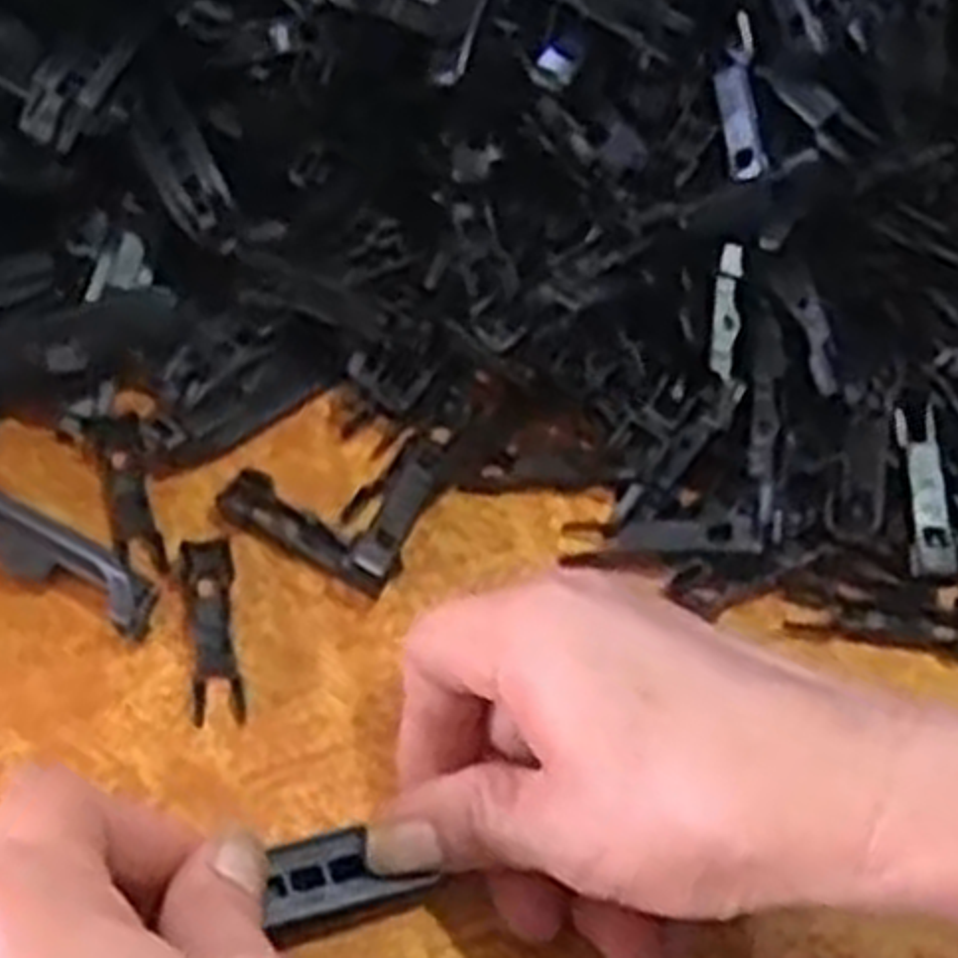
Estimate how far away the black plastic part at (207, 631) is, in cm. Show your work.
Edges: (223, 536), (239, 723)
Physical size ≈ 5.0 cm
Apparent size = √((239 − 223)² + (723 − 536)²) = 188 px
Focal length ≈ 1570 px
Depth = focal length × physical size / apparent size = 1570 × 5.0 / 188 = 41.8 cm
